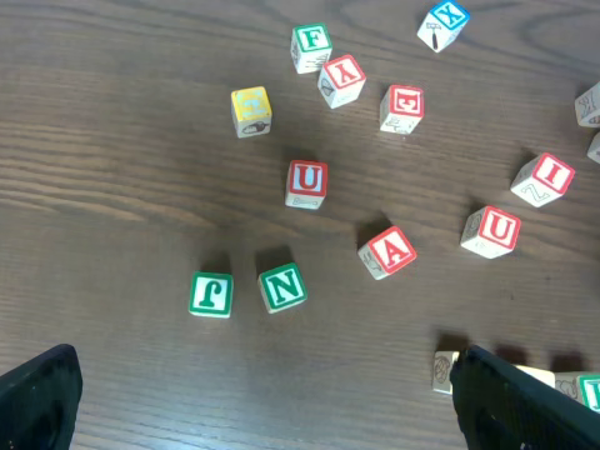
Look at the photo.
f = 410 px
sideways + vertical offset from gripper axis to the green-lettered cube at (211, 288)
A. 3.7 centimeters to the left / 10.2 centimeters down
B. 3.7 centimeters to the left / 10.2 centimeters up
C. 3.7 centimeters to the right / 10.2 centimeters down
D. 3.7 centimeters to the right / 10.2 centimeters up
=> A. 3.7 centimeters to the left / 10.2 centimeters down
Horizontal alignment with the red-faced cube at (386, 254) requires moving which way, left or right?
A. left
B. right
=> B. right
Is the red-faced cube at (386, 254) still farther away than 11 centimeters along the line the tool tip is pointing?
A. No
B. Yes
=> B. Yes
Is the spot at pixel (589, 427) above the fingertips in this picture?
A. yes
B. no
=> B. no
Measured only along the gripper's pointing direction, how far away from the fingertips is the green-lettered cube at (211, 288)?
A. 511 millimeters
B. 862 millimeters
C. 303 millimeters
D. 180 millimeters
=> D. 180 millimeters
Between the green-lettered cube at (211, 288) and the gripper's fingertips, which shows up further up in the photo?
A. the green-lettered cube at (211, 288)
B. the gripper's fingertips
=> A. the green-lettered cube at (211, 288)
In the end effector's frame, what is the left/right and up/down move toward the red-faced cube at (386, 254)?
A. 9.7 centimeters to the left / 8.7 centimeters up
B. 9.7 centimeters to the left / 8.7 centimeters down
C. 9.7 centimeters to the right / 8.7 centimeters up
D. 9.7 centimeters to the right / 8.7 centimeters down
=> D. 9.7 centimeters to the right / 8.7 centimeters down
